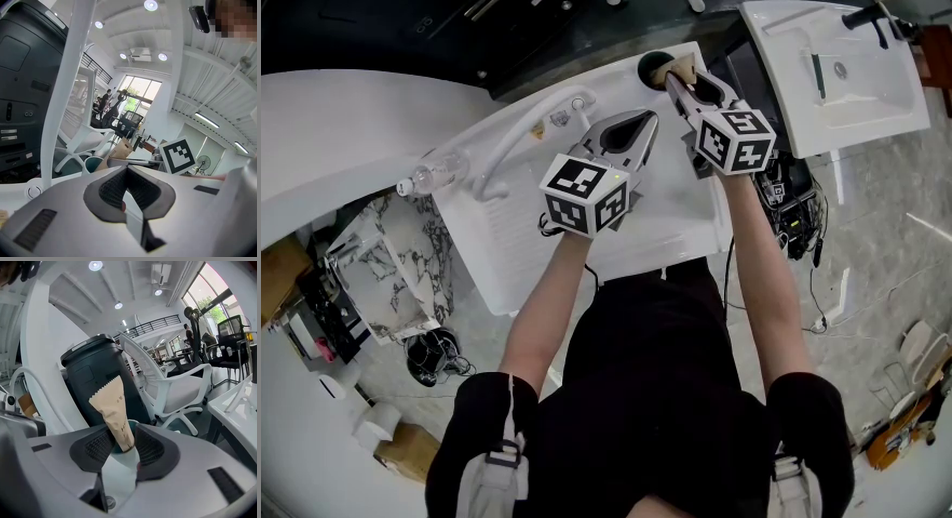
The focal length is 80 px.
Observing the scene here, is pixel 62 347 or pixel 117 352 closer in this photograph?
pixel 117 352

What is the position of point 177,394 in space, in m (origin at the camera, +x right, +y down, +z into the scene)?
(0.290, 0.032, 0.403)

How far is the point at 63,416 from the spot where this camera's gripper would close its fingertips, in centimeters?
13.9

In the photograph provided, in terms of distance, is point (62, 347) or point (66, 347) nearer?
point (62, 347)

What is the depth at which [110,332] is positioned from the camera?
4720 millimetres

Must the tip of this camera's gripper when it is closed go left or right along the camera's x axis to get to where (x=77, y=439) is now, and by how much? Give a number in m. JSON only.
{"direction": "left", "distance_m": 0.032}

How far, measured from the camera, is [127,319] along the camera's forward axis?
416.1 cm

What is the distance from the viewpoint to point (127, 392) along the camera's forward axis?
621mm

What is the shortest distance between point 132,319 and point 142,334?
1.504 meters

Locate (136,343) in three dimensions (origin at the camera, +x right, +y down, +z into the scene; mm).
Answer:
(42, -224, 335)

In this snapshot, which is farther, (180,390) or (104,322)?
(104,322)

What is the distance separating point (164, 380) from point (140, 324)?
20.225 feet

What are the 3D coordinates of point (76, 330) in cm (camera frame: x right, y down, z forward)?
(-182.1, -208.0, 192.0)

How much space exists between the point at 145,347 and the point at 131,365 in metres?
1.624

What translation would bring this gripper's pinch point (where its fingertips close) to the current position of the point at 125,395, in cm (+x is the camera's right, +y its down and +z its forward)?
(-1.2, 0.2, 51.3)

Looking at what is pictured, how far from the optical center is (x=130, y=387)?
63.3 cm

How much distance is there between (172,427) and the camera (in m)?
0.640

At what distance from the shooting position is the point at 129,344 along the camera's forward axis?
35.8 centimetres

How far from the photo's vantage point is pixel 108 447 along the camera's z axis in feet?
0.283

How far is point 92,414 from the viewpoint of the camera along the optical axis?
0.616 meters

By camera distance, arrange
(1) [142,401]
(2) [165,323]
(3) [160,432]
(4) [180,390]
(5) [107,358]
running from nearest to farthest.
1. (3) [160,432]
2. (4) [180,390]
3. (5) [107,358]
4. (1) [142,401]
5. (2) [165,323]

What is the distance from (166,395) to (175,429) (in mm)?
479

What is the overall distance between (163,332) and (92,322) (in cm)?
483.5

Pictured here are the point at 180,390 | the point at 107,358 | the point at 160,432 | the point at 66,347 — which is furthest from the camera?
the point at 66,347

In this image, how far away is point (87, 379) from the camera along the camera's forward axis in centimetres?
54.6

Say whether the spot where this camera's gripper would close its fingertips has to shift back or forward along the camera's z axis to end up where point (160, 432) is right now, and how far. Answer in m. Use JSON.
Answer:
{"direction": "back", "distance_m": 0.037}

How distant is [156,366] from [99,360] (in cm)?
41.3
